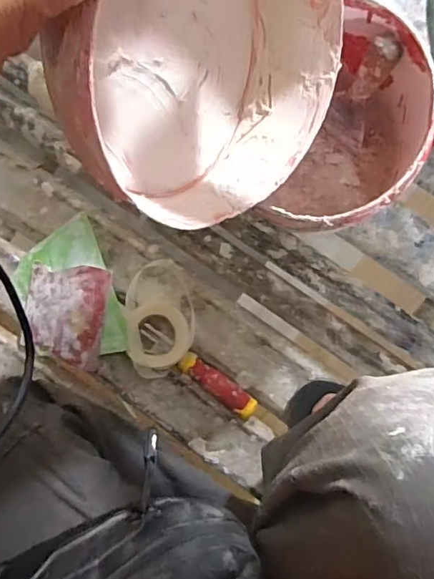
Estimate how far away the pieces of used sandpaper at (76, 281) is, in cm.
63.2
